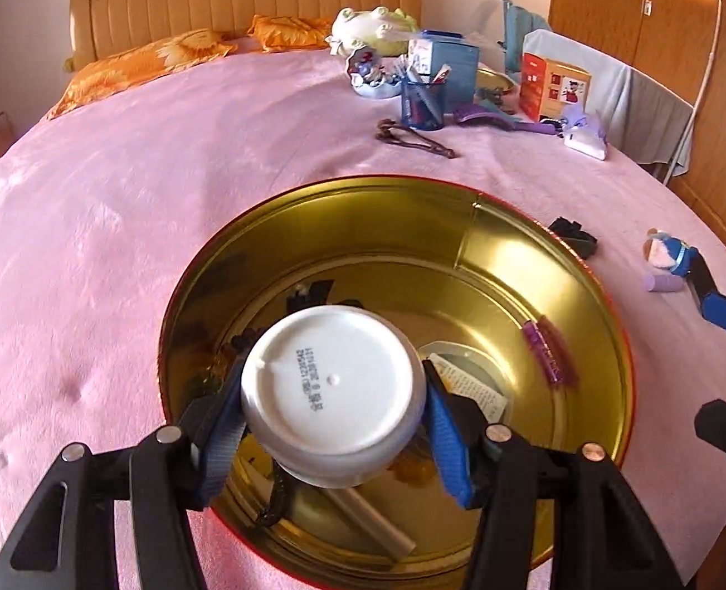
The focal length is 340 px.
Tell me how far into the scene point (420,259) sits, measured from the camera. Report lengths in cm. 30.5 centimetres
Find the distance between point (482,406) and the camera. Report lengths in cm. 19.2 centimetres
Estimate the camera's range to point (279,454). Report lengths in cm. 8.7 centimetres
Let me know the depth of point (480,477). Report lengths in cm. 6.9 centimetres
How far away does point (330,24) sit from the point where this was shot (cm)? 115.1 centimetres
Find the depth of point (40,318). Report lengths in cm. 23.2 centimetres
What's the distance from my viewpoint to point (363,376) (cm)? 10.1 centimetres
